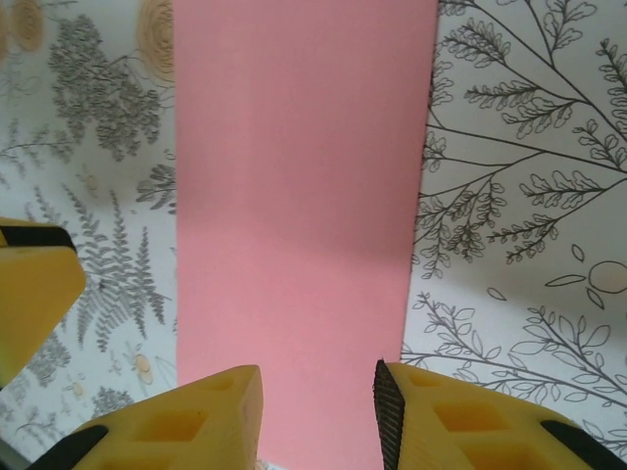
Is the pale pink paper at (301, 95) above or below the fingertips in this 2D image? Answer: above
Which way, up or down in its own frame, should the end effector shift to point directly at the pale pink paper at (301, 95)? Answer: up
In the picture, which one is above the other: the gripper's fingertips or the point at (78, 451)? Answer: the gripper's fingertips
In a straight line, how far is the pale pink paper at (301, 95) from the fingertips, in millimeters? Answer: 92
